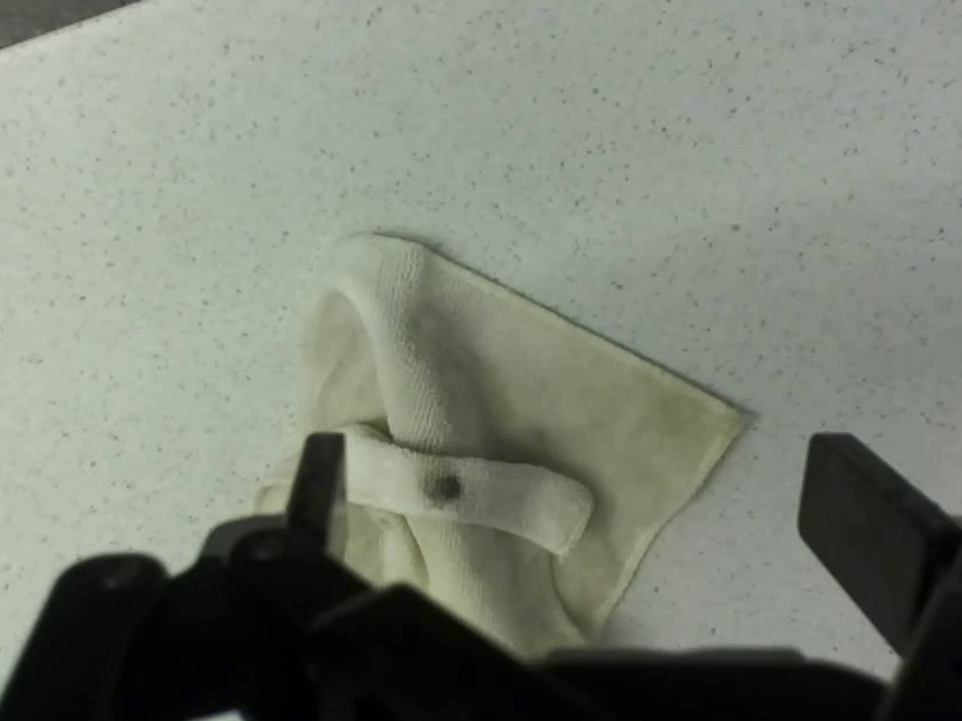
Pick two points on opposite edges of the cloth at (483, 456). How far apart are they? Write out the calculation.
Physical size ≈ 17.4 cm
Endpoints: (298, 361), (650, 543)
Size in pixels = √((650 - 298)² + (543 - 361)²) = 396 px
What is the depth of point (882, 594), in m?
0.133
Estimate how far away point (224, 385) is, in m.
0.362
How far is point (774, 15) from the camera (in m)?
0.304
